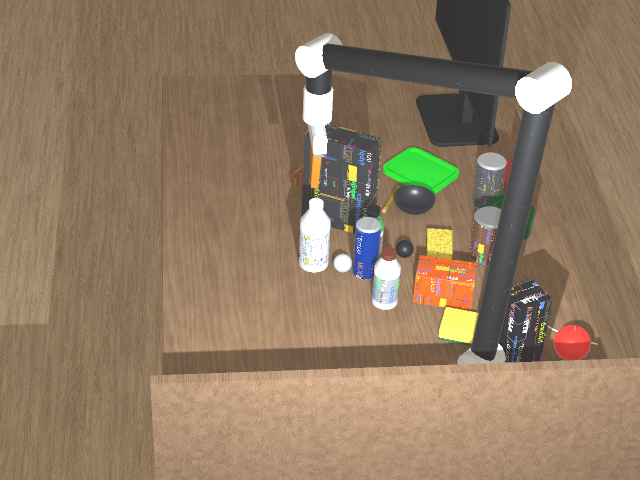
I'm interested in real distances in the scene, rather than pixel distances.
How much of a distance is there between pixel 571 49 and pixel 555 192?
91.0 cm

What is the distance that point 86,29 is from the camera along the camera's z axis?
506.2 centimetres

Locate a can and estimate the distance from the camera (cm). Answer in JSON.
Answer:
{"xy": [366, 247], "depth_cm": 285.9}

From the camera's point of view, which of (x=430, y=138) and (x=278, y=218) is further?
(x=430, y=138)

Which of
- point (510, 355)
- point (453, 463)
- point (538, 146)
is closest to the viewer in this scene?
point (538, 146)

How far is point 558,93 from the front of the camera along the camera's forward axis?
2169 millimetres

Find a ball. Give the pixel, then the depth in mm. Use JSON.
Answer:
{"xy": [342, 263], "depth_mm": 2909}

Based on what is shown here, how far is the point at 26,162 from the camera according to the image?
439.7 cm

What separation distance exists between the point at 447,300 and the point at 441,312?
0.028 m

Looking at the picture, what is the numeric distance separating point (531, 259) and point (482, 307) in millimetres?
533

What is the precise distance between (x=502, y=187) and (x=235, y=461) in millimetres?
1032

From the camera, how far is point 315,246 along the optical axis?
2888 mm

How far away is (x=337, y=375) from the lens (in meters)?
2.283

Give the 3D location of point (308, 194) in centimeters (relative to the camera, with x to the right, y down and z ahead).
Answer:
(-2.5, -10.0, 302.6)

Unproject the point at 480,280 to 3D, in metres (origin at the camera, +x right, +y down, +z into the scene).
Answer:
(0.341, 0.086, 2.931)

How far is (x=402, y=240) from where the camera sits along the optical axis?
2.968 m

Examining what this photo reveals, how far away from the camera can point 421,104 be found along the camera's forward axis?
344.3cm

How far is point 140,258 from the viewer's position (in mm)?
4043

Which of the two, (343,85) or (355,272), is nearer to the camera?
(355,272)
